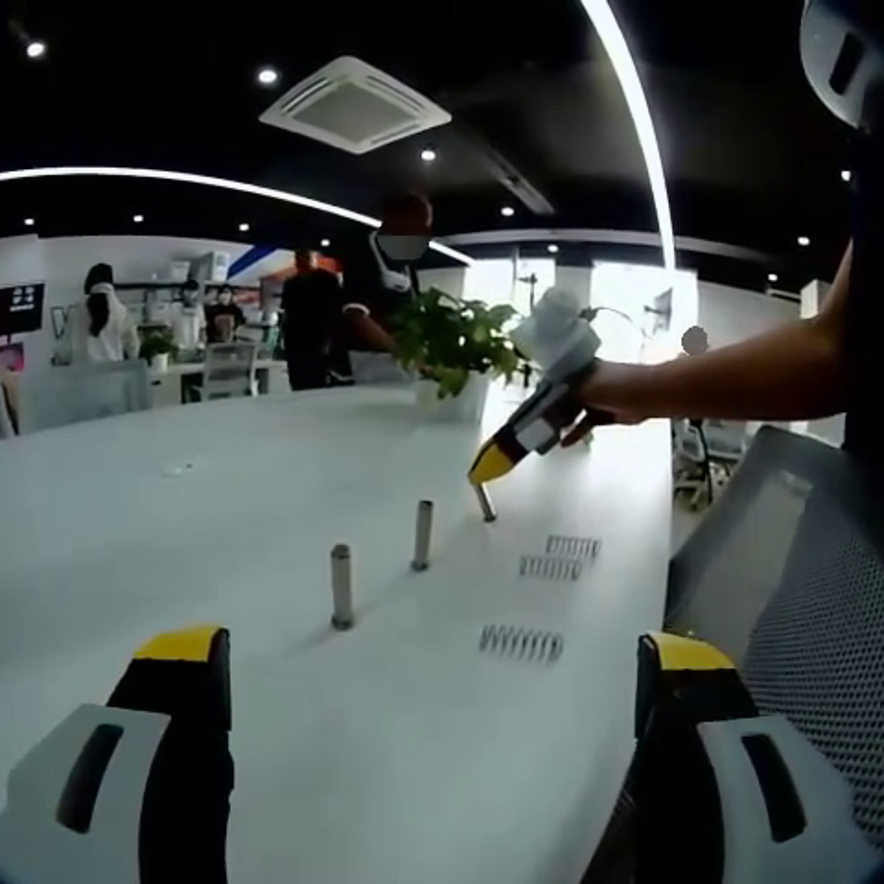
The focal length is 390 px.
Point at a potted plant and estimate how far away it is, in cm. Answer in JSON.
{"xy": [453, 341], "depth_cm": 86.0}
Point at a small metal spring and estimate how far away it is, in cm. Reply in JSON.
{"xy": [514, 643], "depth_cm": 22.8}
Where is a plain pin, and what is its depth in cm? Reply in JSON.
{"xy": [420, 562], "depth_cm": 30.2}
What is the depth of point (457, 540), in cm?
36.2
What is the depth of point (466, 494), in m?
0.483
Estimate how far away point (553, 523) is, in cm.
41.5
